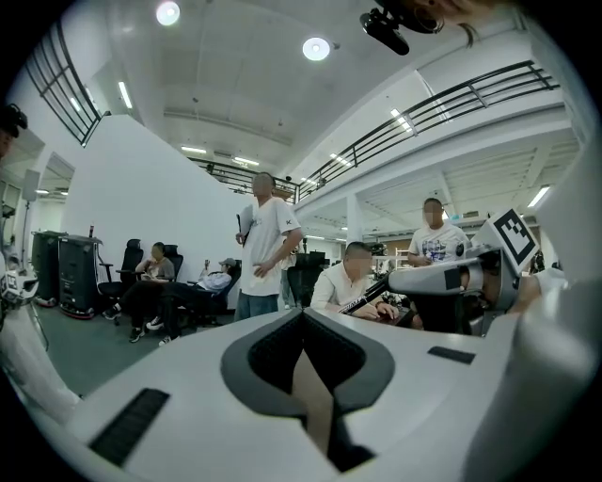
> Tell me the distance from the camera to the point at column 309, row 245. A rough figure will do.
21 feet, roughly.
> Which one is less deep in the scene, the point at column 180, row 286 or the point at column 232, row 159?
Looks like the point at column 180, row 286.
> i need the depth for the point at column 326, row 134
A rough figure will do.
13 feet or so.
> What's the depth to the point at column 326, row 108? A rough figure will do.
The point at column 326, row 108 sits about 11 feet away.
